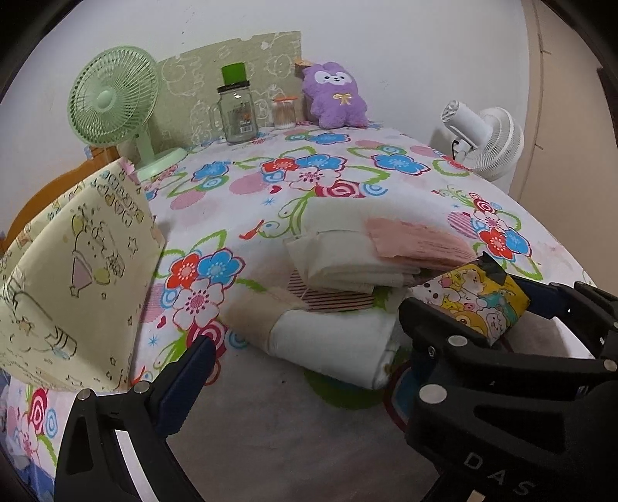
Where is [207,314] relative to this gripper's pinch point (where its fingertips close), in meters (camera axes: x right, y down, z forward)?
(-0.066, -0.006, 0.010)

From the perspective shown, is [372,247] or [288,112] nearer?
[372,247]

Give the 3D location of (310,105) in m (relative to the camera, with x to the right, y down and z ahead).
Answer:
(-0.002, -0.415, 0.499)

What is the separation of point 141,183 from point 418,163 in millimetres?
516

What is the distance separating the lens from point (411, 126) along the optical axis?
634 mm

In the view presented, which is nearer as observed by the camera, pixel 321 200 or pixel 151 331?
pixel 151 331

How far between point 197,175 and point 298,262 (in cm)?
30.0

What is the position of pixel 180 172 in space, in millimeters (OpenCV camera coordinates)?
(-244, -183, 368)

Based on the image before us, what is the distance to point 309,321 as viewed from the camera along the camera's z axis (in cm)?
10.8

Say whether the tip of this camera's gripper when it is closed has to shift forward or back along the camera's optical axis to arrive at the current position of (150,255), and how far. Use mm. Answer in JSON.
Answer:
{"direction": "forward", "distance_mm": 37}

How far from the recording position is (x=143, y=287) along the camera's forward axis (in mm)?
148

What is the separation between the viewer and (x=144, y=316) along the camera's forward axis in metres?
0.14

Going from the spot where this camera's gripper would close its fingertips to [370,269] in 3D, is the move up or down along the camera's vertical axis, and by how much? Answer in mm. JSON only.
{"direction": "up", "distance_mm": 35}

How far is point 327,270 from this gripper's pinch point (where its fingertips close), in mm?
36

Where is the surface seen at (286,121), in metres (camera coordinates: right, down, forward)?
(-0.060, -0.361, 0.494)

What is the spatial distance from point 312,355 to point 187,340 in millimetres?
81

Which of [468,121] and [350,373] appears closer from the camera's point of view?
[350,373]

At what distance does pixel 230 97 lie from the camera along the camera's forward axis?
37.2 centimetres

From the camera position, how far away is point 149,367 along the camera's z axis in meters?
0.11

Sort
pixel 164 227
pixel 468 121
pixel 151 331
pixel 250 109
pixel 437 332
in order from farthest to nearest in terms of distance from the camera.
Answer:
pixel 468 121 > pixel 250 109 > pixel 164 227 > pixel 151 331 > pixel 437 332

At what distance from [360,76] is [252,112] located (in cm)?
35.3

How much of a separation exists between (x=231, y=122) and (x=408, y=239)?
17.84 inches

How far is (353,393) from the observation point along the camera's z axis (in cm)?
10.1

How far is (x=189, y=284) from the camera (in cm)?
16.1

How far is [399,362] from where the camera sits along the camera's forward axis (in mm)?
109

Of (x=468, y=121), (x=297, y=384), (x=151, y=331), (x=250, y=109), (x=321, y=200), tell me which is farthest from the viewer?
(x=468, y=121)

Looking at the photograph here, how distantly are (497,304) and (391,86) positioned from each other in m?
0.73
